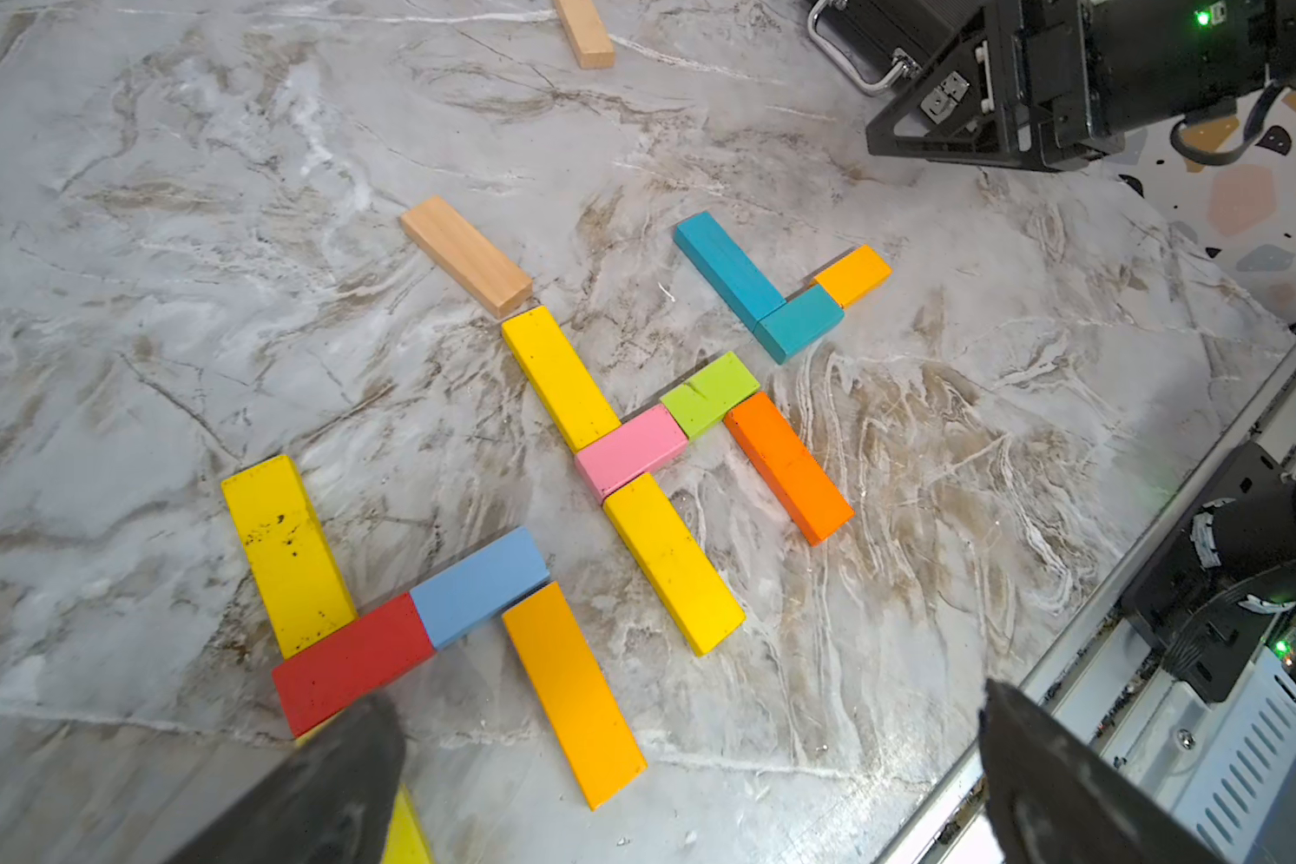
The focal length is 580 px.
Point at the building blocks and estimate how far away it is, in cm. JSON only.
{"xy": [630, 449], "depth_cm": 33.0}
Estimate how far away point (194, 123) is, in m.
0.39
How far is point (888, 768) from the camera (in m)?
0.30
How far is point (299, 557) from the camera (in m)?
0.27
